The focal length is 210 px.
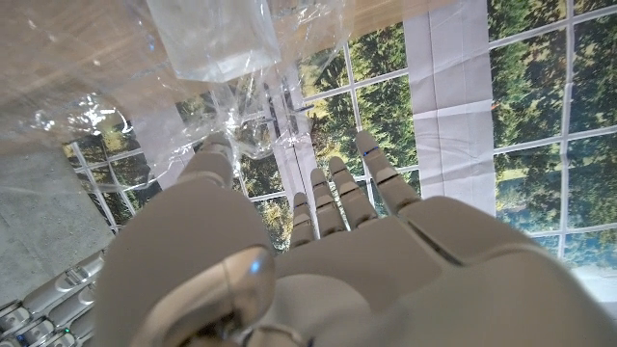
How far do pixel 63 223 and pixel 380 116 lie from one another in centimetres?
96.6

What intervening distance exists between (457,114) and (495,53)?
0.115 m

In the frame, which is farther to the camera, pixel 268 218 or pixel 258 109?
pixel 268 218

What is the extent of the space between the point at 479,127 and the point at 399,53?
22.5 centimetres

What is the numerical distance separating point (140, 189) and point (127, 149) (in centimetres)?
11.5

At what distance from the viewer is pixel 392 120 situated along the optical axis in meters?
0.481

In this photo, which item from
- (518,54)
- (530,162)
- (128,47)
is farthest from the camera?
(530,162)

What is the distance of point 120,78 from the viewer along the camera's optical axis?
26.8 cm

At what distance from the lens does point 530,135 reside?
1.456 ft

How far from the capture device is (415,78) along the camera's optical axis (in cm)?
45.2

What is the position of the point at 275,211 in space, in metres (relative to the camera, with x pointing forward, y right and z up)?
(0.604, -0.080, -0.085)

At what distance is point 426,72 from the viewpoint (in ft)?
1.463

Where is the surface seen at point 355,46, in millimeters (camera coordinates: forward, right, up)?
(453, 109, 256)

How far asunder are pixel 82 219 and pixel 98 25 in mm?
827

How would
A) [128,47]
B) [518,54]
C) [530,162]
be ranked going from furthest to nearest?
1. [530,162]
2. [518,54]
3. [128,47]

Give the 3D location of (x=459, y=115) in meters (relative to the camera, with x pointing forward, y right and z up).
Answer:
(0.458, 0.333, 0.125)

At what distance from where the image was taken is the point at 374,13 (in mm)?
317

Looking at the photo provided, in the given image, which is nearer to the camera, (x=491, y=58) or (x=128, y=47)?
(x=128, y=47)

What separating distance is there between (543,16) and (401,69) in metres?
0.246

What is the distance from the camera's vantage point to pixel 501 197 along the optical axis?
1.589ft

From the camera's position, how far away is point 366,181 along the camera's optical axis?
533 millimetres

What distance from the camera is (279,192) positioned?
581 millimetres

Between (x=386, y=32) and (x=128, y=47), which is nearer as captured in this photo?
(x=128, y=47)
